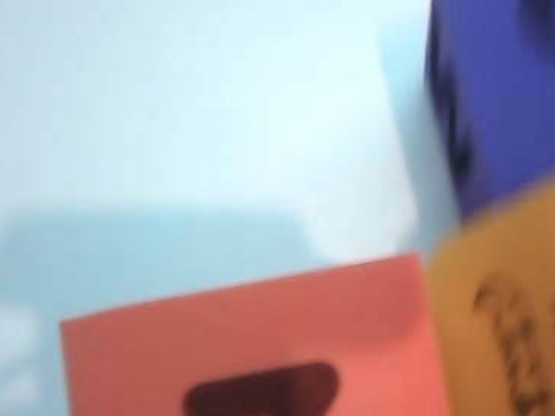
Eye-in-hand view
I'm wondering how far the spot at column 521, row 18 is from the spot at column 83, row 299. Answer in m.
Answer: 0.137
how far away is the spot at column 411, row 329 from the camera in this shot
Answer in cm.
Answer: 8.9
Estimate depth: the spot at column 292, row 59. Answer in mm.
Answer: 199
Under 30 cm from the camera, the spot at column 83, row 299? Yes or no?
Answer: yes
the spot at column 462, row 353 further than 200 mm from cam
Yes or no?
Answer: no
